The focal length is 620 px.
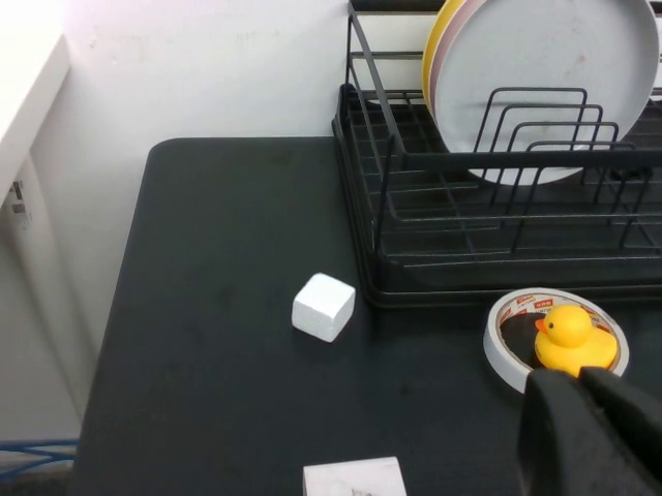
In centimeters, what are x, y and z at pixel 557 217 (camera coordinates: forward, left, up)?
(54.4, -19.8, 3.4)

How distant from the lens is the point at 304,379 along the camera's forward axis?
1.433ft

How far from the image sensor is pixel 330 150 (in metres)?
0.690

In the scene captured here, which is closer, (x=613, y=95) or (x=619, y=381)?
(x=619, y=381)

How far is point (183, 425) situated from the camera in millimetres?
404

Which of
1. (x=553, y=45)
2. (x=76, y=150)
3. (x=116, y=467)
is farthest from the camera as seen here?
(x=76, y=150)

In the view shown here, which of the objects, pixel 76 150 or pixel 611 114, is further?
pixel 76 150

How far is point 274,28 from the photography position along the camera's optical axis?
2.252 feet

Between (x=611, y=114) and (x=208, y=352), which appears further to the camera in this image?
(x=611, y=114)

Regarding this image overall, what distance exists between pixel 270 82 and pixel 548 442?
26.76 inches

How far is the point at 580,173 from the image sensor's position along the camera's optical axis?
634 mm

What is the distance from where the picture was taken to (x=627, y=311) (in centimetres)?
49.4

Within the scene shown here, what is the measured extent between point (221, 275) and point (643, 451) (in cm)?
45.5

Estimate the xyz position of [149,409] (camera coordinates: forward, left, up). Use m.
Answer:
(0.413, 0.117, -0.101)

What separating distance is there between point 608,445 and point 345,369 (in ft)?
1.209

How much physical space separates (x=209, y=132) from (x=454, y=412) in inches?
19.00

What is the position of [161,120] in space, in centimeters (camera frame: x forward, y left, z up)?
(74.3, 19.6, 16.1)

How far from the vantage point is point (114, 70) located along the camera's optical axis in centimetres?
70.0

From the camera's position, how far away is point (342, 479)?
35.0cm

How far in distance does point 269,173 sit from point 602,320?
0.350 metres

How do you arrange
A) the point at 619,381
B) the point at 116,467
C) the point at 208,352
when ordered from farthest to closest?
the point at 208,352 → the point at 116,467 → the point at 619,381

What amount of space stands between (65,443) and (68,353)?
0.317 meters

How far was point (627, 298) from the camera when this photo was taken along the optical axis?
0.504 meters
